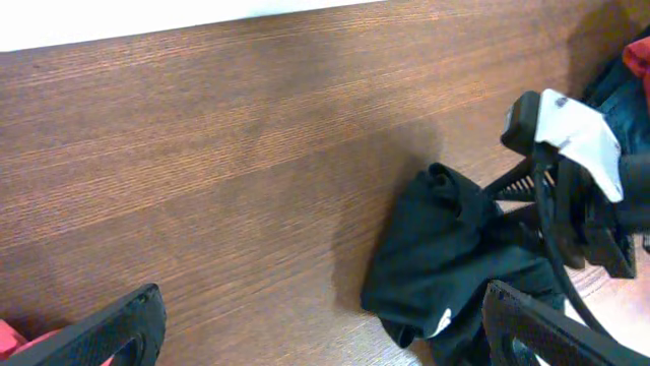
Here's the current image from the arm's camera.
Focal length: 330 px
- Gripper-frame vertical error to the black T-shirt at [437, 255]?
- down: 112 mm
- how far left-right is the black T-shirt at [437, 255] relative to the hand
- right: 98 mm
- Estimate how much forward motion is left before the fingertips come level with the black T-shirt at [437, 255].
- 161 mm
